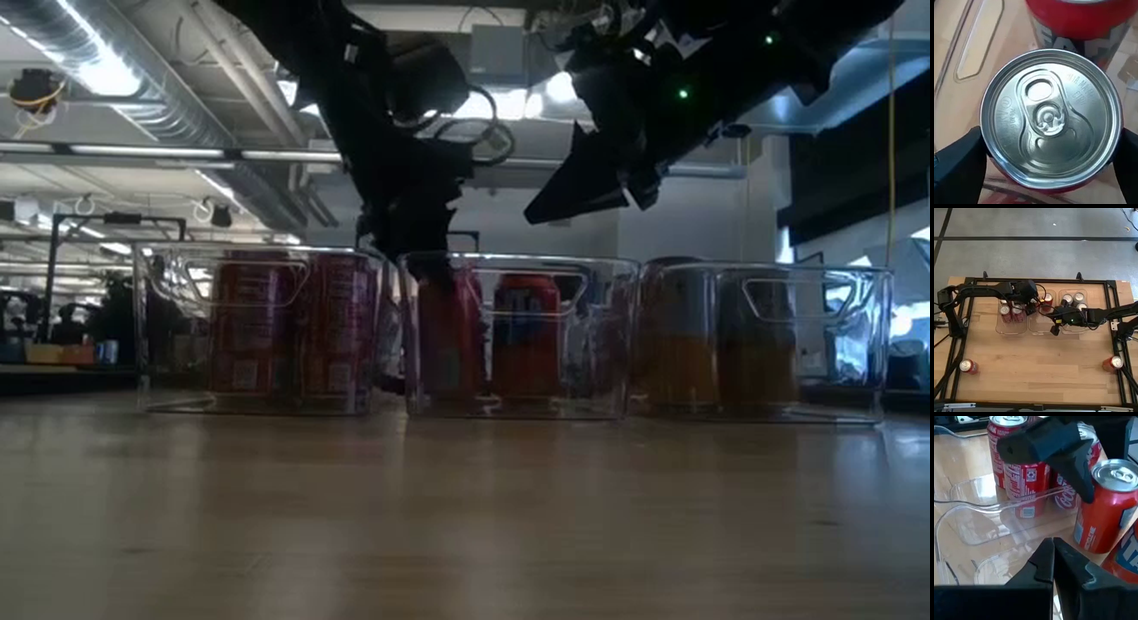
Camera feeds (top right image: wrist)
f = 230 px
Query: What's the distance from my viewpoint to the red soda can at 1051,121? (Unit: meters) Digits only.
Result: 0.09
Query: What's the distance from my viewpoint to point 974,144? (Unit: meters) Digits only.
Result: 0.09
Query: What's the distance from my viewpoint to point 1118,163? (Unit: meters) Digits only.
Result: 0.10
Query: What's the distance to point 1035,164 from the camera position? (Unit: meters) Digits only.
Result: 0.09
